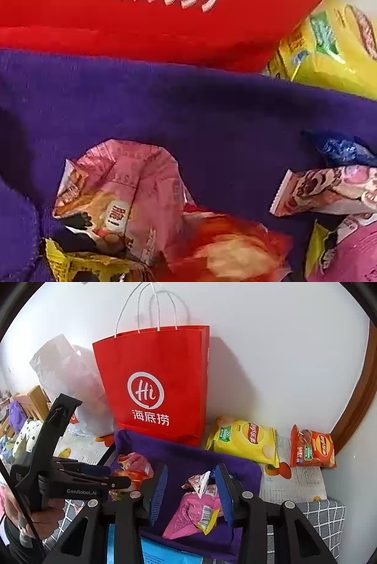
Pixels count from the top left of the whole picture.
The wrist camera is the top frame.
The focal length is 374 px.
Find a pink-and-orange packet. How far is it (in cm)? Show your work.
Location: (124, 200)
Endpoints: (59, 189), (183, 212)
Size in the image = √((183 − 59)² + (212 − 189)²) = 126 px
Physical size ≈ 5.4 cm
Depth = focal length × physical size / size in the image = 374 × 5.4 / 126 = 16.0 cm
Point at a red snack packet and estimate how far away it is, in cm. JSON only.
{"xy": [227, 267], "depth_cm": 13.1}
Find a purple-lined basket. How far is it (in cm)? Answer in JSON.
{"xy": [136, 103], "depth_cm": 22.6}
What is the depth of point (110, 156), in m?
0.162
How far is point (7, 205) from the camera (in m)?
0.178
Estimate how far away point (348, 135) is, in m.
0.283
